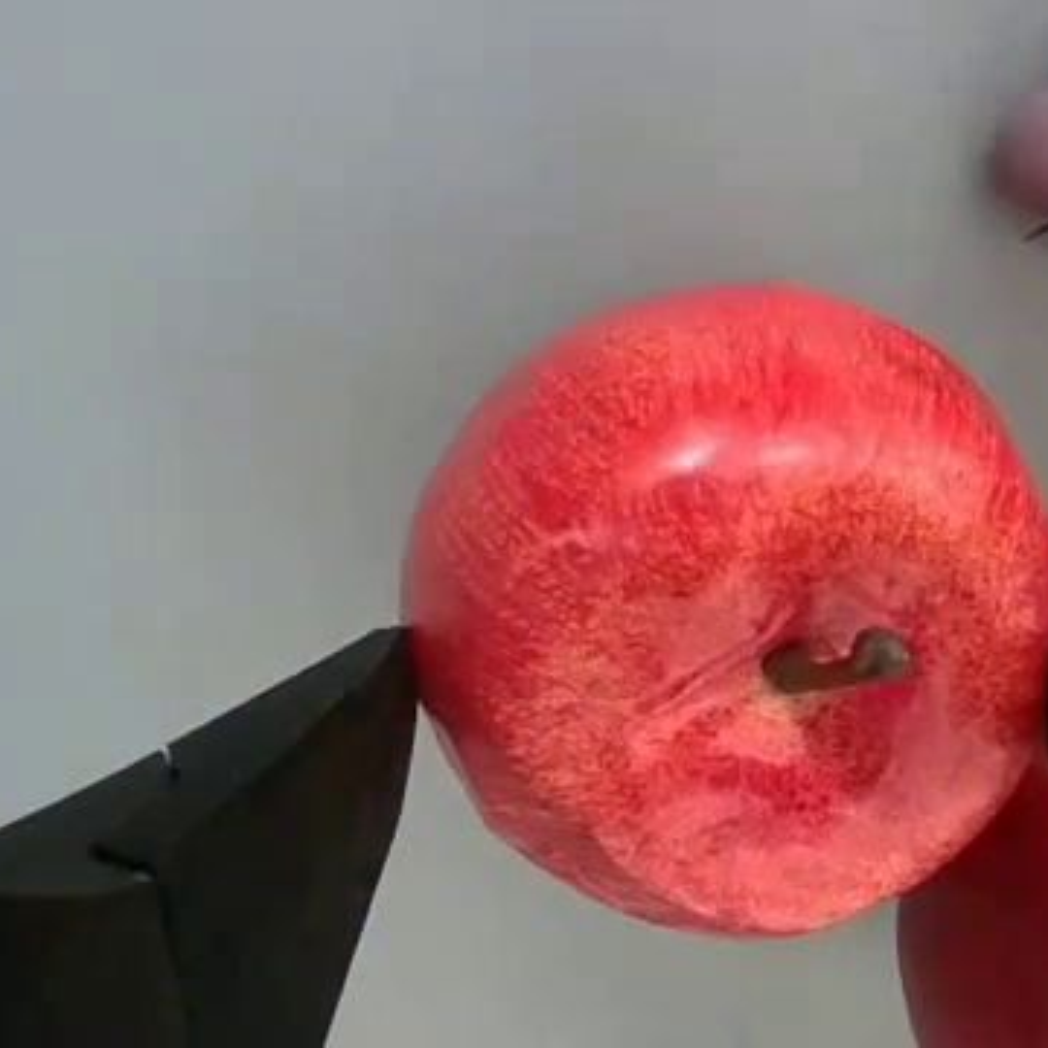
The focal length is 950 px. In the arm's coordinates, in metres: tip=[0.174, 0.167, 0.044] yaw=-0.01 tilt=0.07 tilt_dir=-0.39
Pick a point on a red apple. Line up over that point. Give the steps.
Red apple: pixel (729, 595)
Going straight down, the gripper lands at: (750, 681)
Error right in the picture ≈ -0.005 m
Error up in the picture ≈ 0.019 m
Picture right, in the arm's axes = (cos(yaw), sin(yaw)) = (cos(-0.01), sin(-0.01)) = (1.000, -0.010)
Picture up, in the arm's axes = (-sin(yaw), cos(yaw)) = (0.010, 1.000)
Move = error right × picture right + error up × picture up = -0.005 × (1.000, -0.010) + 0.019 × (0.010, 1.000) = (-0.005, 0.019) m
Target = tip + move = (0.174, 0.167) + (-0.005, 0.019) = (0.169, 0.186) m
Distance to move = √((-0.005)² + 0.019²) = 0.01965 m
Lined up already (within 0.02 m)? 0.01965 < 0.02, so yes
